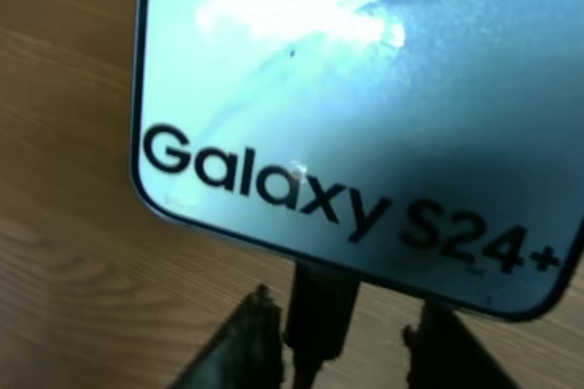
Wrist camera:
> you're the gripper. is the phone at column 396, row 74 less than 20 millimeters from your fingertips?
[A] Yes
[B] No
B
